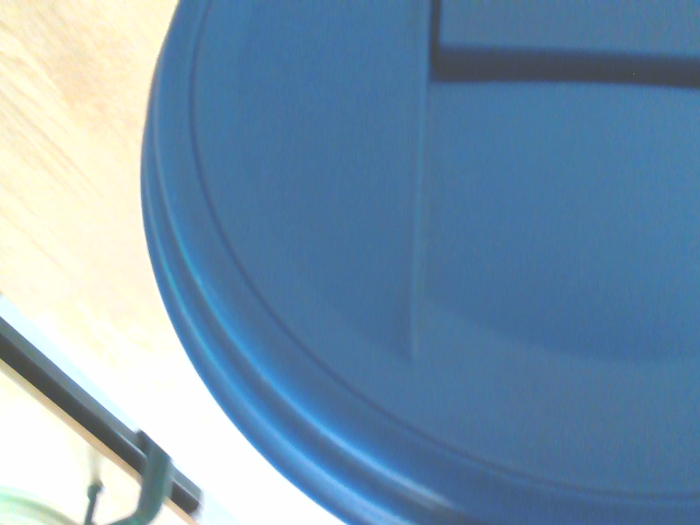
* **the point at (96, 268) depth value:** 38.2 cm
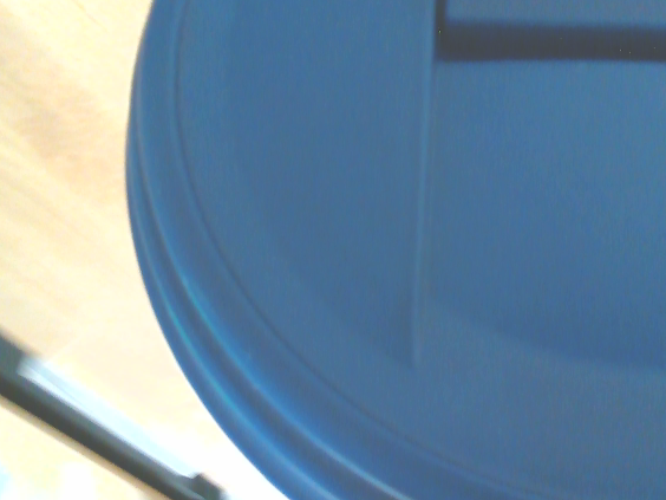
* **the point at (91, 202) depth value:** 42.5 cm
